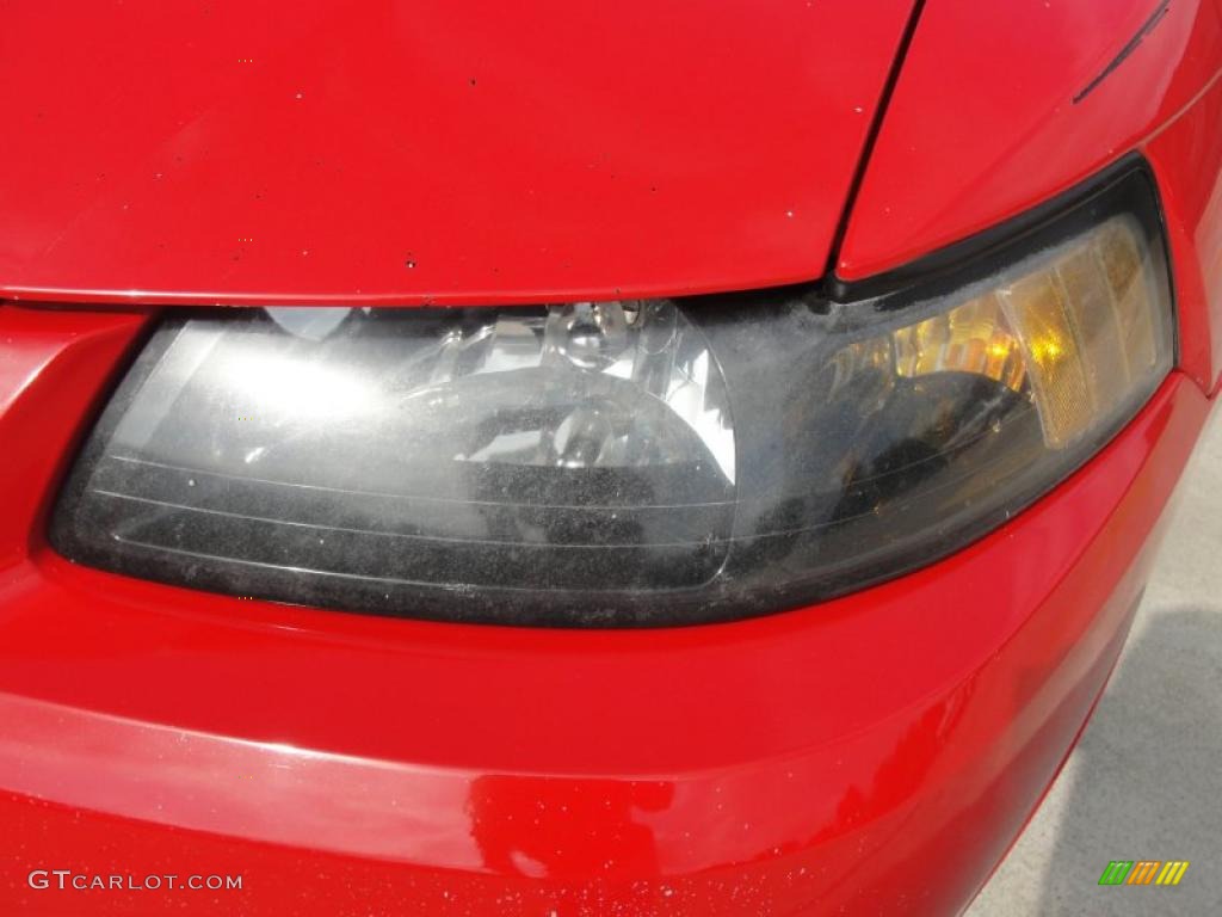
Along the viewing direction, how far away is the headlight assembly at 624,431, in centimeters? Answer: 85.6 centimeters
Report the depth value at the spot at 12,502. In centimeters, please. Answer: 85.3 centimeters
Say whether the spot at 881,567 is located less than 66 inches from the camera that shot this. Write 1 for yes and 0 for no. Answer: 1
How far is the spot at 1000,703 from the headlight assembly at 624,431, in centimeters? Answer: 20.0 centimeters
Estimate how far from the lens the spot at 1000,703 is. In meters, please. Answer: 0.845 meters
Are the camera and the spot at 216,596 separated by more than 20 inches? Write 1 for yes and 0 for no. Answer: 1
